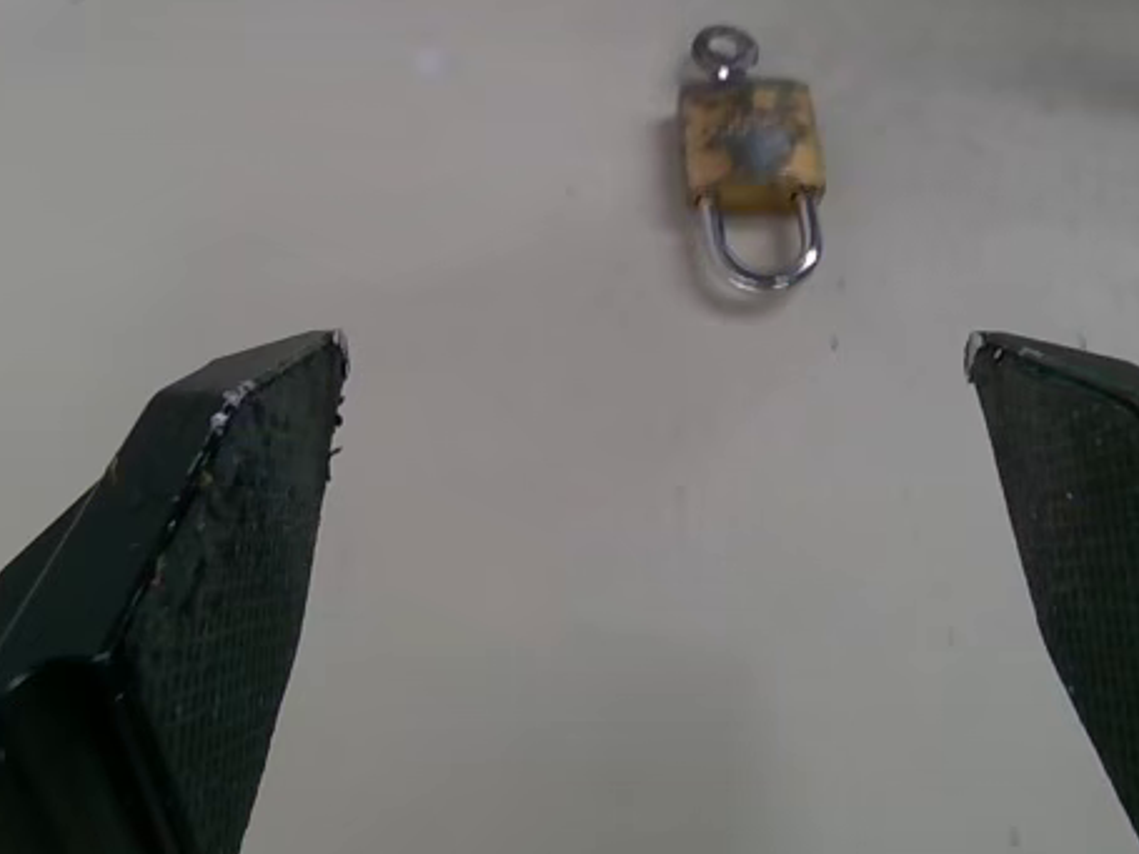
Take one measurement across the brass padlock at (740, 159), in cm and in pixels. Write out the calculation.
Actual size ≈ 2.3 cm
Endpoints: (684, 167), (820, 148)
Apparent size = sqrt((820 - 684)^2 + (167 - 148)^2) = 137 px
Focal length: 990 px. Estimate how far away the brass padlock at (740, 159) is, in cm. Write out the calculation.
Depth = focal length * actual size / apparent size = 990 * 2.3 / 137 = 16.6 cm
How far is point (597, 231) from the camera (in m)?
0.165
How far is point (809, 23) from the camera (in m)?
0.184
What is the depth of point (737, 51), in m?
0.182
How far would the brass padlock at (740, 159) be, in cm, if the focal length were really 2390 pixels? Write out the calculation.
Depth = focal length * actual size / apparent size = 2390 * 2.3 / 137 = 40.1 cm
